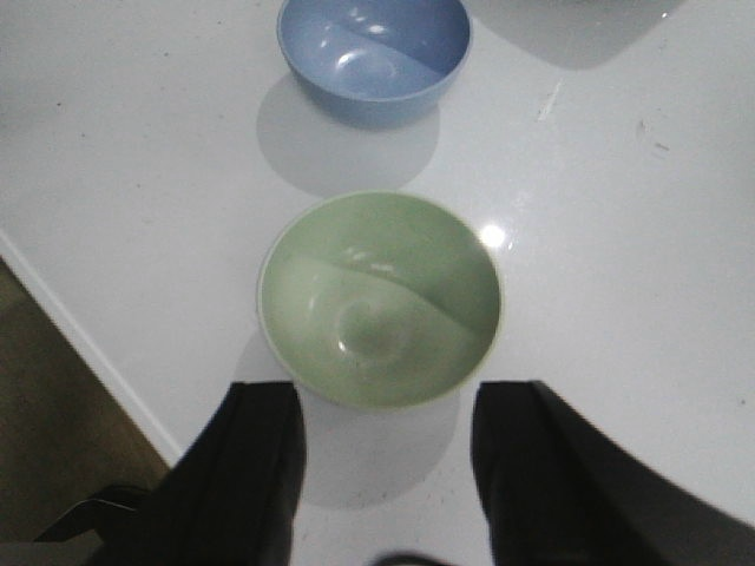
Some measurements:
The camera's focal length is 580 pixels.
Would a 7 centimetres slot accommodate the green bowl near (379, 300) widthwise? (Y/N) N.
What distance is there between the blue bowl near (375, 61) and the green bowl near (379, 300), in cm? Around 20.8 centimetres.
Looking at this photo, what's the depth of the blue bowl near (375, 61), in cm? 46.7 centimetres or so.
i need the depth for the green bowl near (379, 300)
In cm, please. I'd estimate 37.4 centimetres.
